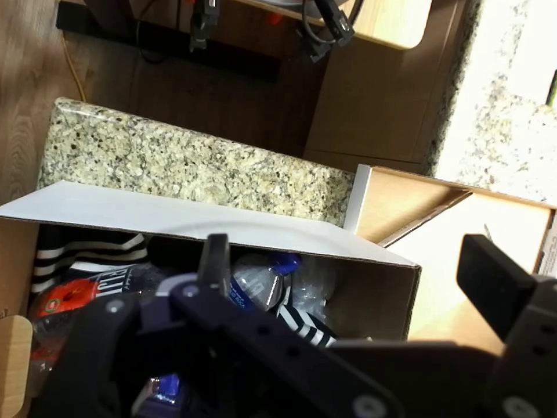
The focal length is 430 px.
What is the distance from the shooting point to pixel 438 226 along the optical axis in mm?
692

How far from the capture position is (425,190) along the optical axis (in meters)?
0.706

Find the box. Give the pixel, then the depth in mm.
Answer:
(348, 252), 428 mm

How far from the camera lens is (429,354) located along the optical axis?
9.6cm

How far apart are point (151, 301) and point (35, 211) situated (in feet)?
0.948

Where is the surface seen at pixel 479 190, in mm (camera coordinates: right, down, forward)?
(327, -31, 704)

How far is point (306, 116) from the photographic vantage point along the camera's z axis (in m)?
1.560

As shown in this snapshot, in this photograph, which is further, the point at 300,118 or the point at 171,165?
the point at 300,118

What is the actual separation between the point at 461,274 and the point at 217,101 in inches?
55.13

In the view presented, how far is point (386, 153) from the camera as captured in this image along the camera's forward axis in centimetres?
86.7

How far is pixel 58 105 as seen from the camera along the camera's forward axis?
0.558 meters

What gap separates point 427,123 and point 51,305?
635 millimetres

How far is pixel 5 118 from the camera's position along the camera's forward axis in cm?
132.8

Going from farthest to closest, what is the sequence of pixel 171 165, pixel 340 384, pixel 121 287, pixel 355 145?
pixel 355 145, pixel 171 165, pixel 121 287, pixel 340 384

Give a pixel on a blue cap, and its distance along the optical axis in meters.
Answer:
(286, 264), 0.456 meters

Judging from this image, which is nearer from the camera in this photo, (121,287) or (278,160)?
(121,287)

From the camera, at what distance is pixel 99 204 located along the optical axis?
1.442 feet

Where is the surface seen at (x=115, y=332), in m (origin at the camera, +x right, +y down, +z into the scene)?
(-0.037, 0.028, 0.096)

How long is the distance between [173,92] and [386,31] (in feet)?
3.298
